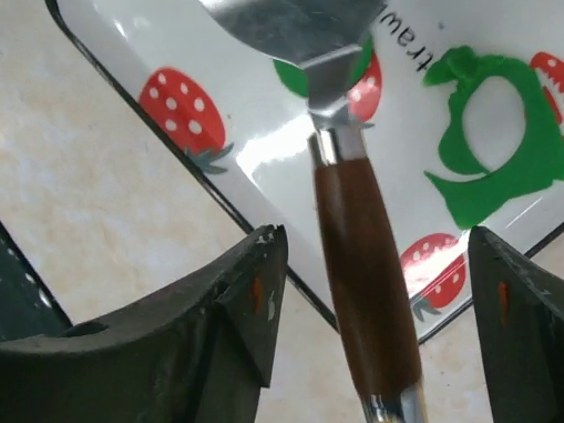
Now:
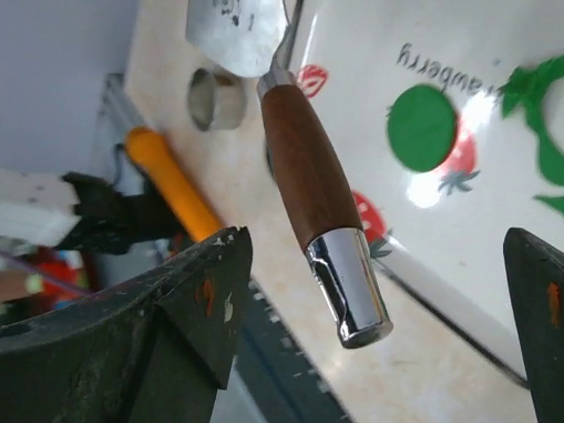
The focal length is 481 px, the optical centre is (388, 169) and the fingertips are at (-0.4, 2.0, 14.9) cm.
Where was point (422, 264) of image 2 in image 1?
[266, 199]
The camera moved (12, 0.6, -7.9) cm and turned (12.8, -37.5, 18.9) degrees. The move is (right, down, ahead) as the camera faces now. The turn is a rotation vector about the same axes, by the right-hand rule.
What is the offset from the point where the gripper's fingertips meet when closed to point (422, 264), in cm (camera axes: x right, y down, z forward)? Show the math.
Same point in image 1: (266, 199)
Lens distortion: small
With the camera's turn undone = (266, 199) rotated by (-12.8, 37.5, -18.9) degrees = (631, 304)
Parallax in x = 631 − 422 = 209 px
Pixels from centre = 631 − 388 = 243 px
Depth = (focal length × move right − pixels from centre × move ahead) ÷ parallax = (481 × 12 − 243 × (-7.9)) ÷ 209 = (5772 − (-1919.7)) ÷ 209 = 7691.7 ÷ 209 = 36.8 cm
Right of the camera = (x − centre x) × depth ÷ focal length = (422 − 388) × 36.8 ÷ 481 = 2.6 cm
Down from the camera = (y − centre y) × depth ÷ focal length = (264 − 169) × 36.8 ÷ 481 = 7.3 cm
Offset = (right, down, depth) − fingertips = (2.6, 7.3, 36.8) − (-0.4, 2.0, 14.9) = (3.0, 5.3, 21.9) cm
Between the fingers? no
